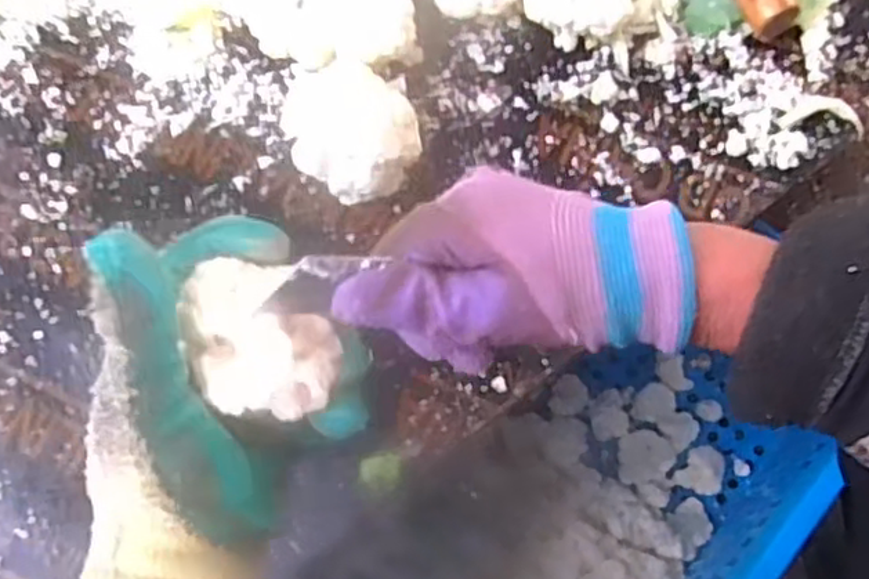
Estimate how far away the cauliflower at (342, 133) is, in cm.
49.8
